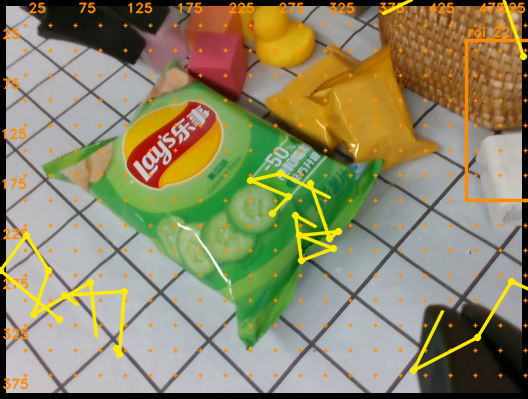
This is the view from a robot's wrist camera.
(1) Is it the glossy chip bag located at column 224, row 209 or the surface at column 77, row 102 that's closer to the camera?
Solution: The glossy chip bag located at column 224, row 209
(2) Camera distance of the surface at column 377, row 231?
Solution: Roughly 321 mm
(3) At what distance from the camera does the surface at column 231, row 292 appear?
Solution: Roughly 273 mm
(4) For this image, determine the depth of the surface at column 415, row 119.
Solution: Roughly 364 mm
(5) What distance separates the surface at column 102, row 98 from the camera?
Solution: Roughly 427 mm
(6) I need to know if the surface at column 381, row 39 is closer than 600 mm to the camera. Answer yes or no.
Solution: Yes
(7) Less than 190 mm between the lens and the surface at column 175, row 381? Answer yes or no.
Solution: No
